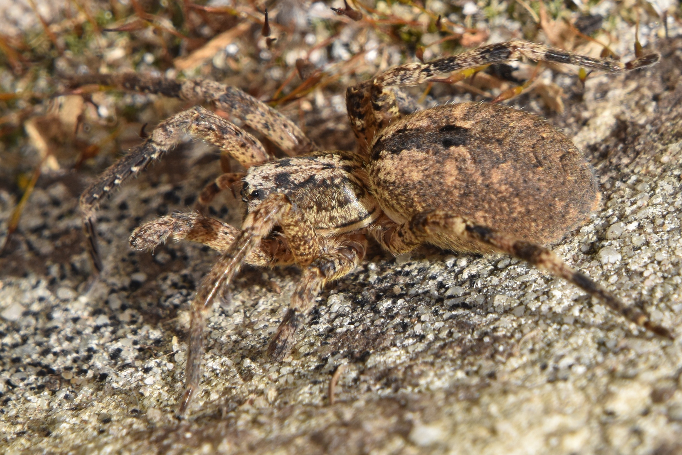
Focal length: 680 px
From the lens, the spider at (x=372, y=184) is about 32mm away.
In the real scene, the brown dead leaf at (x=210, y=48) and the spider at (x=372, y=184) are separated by 15mm, point to point.
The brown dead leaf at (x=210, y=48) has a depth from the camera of 40mm.
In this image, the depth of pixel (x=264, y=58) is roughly 41mm.
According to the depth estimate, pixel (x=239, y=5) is 39mm from the camera.
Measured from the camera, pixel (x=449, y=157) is 30mm away.
